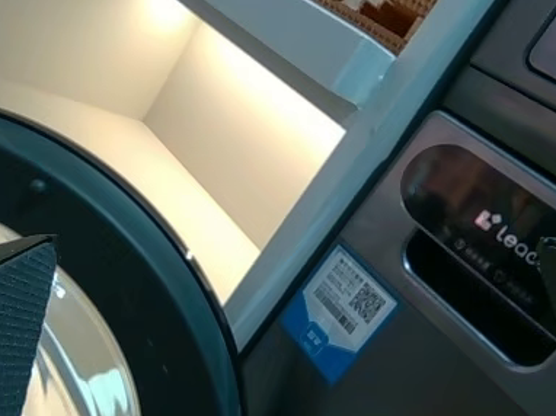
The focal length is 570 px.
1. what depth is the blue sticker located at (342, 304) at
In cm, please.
around 38.0 cm
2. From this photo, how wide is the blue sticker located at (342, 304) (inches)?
around 2.3 in
